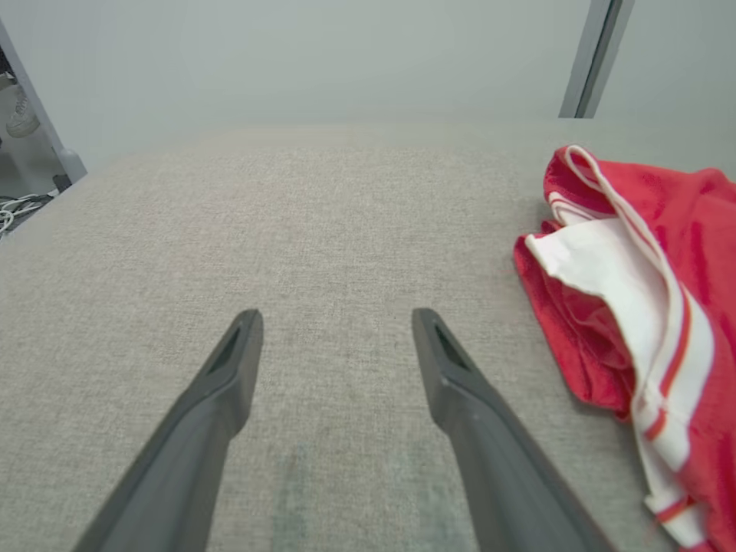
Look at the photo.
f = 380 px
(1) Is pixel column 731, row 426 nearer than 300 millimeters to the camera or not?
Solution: yes
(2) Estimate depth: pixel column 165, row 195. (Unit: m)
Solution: ~0.291 meters
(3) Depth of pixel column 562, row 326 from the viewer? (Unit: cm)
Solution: ~17.6 centimeters
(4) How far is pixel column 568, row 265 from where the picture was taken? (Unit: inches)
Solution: ~6.7 inches
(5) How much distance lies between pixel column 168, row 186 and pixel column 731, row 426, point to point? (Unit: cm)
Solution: ~35.9 centimeters
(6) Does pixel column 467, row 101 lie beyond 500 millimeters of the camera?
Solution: yes
